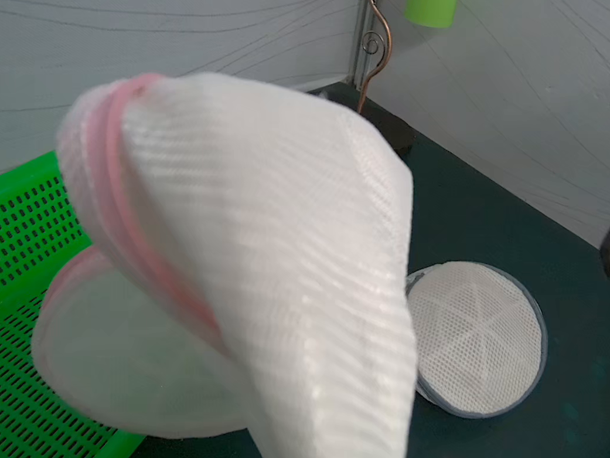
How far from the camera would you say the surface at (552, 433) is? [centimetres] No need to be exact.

About 37 cm.

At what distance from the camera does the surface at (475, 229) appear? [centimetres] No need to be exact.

Roughly 57 cm.

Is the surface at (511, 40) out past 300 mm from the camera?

yes

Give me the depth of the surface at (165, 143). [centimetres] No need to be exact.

The surface at (165, 143) sits about 8 cm away.

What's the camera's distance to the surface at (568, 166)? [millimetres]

Estimated at 616 mm.

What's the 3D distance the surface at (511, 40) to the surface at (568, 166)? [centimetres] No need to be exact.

It comes to 22 cm.

